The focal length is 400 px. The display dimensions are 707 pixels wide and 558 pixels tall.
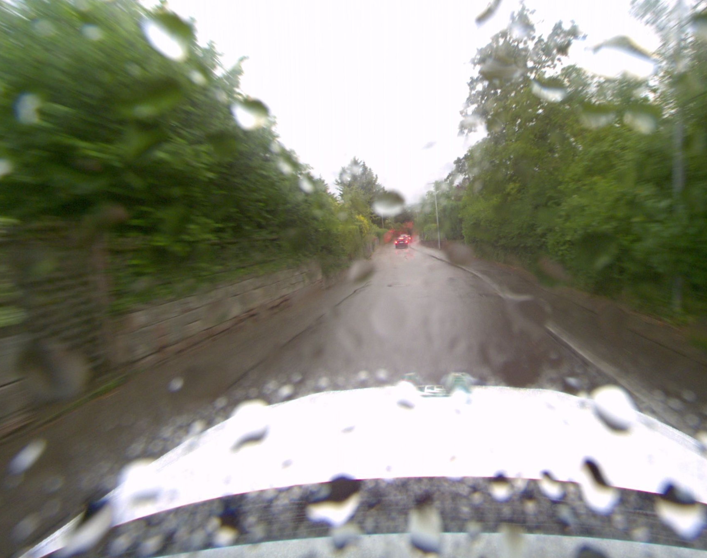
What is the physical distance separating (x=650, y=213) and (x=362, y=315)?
532cm

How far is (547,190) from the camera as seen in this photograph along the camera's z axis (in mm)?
9818

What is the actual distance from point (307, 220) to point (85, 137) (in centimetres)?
585

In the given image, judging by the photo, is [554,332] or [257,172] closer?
[554,332]

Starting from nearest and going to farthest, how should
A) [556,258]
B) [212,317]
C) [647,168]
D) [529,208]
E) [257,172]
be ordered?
[647,168]
[212,317]
[257,172]
[556,258]
[529,208]

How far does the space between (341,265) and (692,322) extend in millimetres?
11818

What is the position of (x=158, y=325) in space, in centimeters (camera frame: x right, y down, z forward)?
(-226, 51, 544)

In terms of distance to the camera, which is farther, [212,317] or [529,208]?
[529,208]

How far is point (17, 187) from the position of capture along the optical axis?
5.78m

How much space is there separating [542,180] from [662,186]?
519 cm

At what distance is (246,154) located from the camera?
7185 millimetres

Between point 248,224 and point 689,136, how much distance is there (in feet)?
27.0

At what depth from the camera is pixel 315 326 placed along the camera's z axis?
23.7 ft

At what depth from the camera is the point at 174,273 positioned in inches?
232

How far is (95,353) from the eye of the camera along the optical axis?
480 centimetres

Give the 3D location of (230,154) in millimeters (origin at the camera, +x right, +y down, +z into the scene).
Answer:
(-1941, -2045, 6862)

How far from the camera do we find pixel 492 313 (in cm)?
733

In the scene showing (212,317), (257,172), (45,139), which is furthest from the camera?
(257,172)

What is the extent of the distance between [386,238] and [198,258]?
68826 millimetres

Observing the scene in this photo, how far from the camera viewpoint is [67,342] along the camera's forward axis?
454 centimetres

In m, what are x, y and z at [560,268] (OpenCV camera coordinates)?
(5.19, -0.24, 9.19)

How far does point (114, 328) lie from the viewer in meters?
4.99
